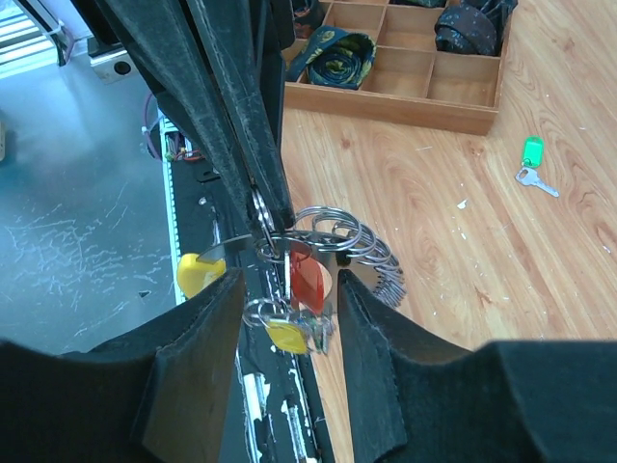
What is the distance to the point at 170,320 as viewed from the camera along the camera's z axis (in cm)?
9.1

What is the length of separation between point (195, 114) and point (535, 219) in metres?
0.458

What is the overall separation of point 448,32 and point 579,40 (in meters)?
0.220

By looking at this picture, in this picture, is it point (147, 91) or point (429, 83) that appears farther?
point (147, 91)

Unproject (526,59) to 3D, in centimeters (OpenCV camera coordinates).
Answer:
(31.8, -24.4, 53.4)

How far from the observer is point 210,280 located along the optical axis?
140 mm

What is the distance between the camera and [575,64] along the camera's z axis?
0.519m

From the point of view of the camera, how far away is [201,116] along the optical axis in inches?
3.80

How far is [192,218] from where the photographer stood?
19.97 inches

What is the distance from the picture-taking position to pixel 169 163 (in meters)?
0.551

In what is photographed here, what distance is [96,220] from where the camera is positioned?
1.740 feet

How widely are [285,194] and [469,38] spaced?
484 mm

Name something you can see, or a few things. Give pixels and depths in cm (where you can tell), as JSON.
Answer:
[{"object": "loose green-headed key", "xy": [531, 154], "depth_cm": 47.0}, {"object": "thin silver keyring", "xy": [260, 206]}, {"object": "red-headed key", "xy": [307, 275], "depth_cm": 12.3}]

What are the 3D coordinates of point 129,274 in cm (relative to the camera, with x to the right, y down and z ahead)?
(-23.1, 5.9, 48.9)

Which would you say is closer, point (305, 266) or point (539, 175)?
point (305, 266)

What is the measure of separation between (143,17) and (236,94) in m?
0.028

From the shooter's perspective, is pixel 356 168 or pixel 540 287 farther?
pixel 356 168

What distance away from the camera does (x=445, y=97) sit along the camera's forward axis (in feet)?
1.719
